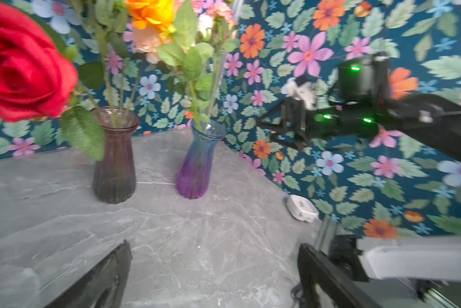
You're looking through the wrist camera. How would you move to aim straight at the red rose located at (28, 77)? -> Approximately 11.9cm to the left and 8.0cm up.
